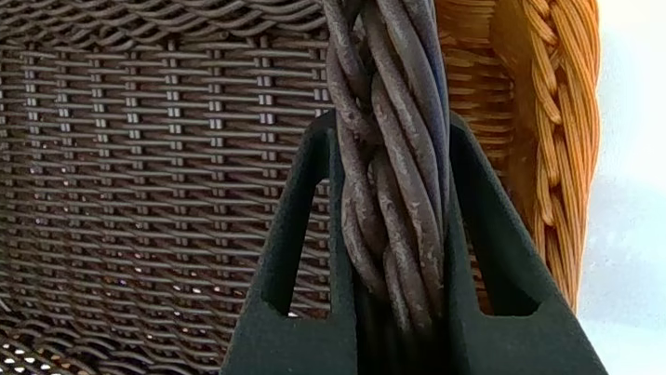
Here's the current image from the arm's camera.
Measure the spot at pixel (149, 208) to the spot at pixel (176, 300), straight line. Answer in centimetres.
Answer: 4.0 centimetres
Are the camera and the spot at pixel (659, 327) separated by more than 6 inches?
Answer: yes
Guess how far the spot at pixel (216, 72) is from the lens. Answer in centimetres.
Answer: 22.4 centimetres
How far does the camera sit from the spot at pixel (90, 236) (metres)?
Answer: 0.266 metres
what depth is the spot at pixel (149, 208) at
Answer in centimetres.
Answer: 25.1 centimetres
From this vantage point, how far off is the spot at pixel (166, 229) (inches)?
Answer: 9.8 inches
